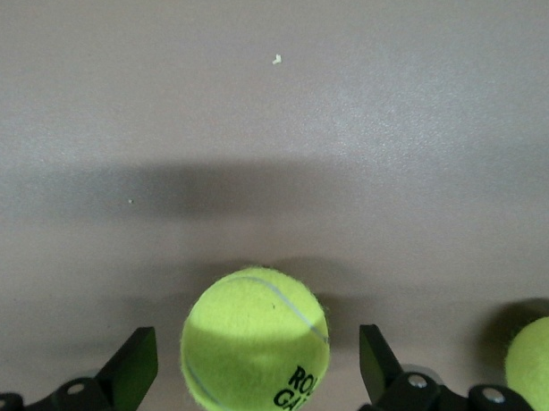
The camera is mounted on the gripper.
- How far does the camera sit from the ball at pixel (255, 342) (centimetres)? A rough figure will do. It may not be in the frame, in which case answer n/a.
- 13 cm
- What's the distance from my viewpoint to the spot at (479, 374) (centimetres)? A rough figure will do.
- 19 cm
